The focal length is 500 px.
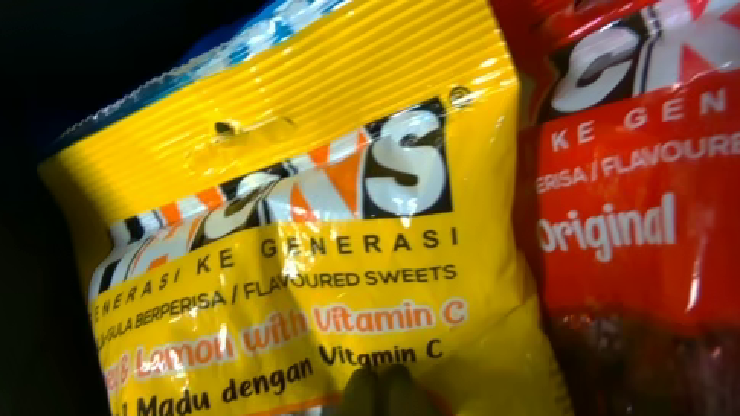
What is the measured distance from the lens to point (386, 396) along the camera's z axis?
0.264ft

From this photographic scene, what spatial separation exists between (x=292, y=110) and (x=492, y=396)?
66mm

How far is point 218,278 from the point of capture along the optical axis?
9.7 centimetres

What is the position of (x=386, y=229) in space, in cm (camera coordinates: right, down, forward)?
(0.3, 0.4, 9.2)

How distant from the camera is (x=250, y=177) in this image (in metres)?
0.105

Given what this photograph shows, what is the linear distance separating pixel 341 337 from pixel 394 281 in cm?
1.6

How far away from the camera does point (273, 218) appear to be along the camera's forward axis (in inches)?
3.90

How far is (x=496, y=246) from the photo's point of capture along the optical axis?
89 millimetres

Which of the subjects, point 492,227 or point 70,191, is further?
point 70,191

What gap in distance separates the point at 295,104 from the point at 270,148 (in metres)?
0.011

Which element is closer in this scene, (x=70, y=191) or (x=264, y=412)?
(x=264, y=412)

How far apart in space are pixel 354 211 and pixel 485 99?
3.1 cm

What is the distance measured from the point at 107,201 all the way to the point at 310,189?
51 millimetres

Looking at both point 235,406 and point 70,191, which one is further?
point 70,191

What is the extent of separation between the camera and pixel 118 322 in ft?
0.340

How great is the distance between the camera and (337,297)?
0.094 m

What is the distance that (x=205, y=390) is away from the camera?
9.4 centimetres

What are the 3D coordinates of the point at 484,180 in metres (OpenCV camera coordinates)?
(0.020, -0.005, 0.089)

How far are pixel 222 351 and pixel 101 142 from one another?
0.053 m

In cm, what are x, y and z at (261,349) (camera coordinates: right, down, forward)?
(-2.1, 2.7, 9.4)

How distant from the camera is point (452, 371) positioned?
9.0 cm
